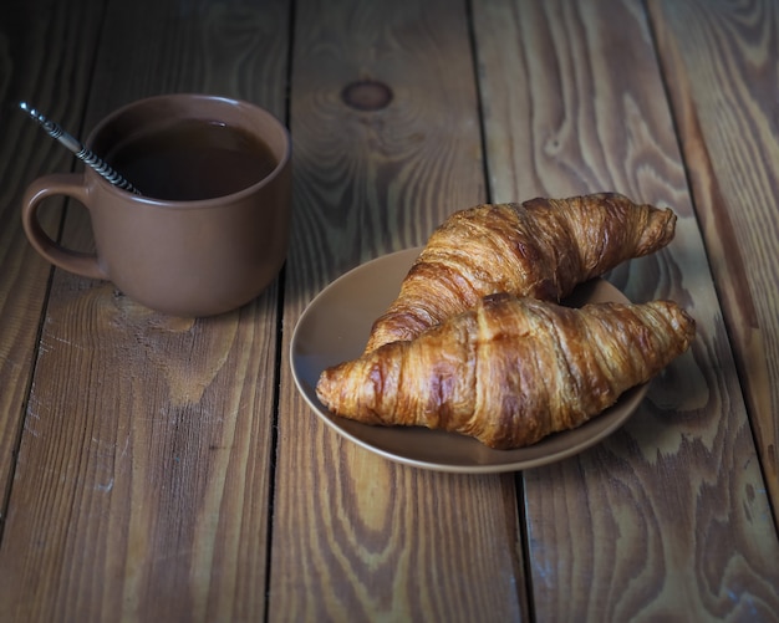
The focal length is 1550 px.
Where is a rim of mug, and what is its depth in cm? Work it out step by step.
Location: (192, 203)
Edge pixels: (87, 146), (291, 151)
Size in pixels = √((291 − 87)² + (151 − 146)²) = 204 px
Actual size ≈ 8.6 cm
Distance from the camera = focal length × actual size ÷ size in pixels = 1550 × 8.6 ÷ 204 = 65.3 cm
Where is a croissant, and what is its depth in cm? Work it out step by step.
Location: (510, 368)
Edge pixels: (320, 398), (693, 335)
Size in pixels = √((693 − 320)² + (398 − 335)²) = 378 px
Actual size ≈ 15.2 cm
Distance from the camera = focal length × actual size ÷ size in pixels = 1550 × 15.2 ÷ 378 = 62.3 cm
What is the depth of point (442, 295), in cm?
66.7
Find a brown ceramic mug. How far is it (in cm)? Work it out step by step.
Location: (182, 216)
Edge pixels: (30, 241), (289, 177)
Size in pixels = √((289 − 30)² + (241 − 177)²) = 267 px
Actual size ≈ 11.7 cm
Distance from the camera = focal length × actual size ÷ size in pixels = 1550 × 11.7 ÷ 267 = 67.9 cm
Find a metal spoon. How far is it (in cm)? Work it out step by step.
Location: (80, 149)
Edge pixels: (19, 103), (138, 194)
Size in pixels = √((138 − 19)² + (194 − 103)²) = 150 px
Actual size ≈ 6.3 cm
Distance from the camera = focal length × actual size ÷ size in pixels = 1550 × 6.3 ÷ 150 = 65.1 cm
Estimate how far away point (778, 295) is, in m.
0.743
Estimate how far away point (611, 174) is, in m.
0.812
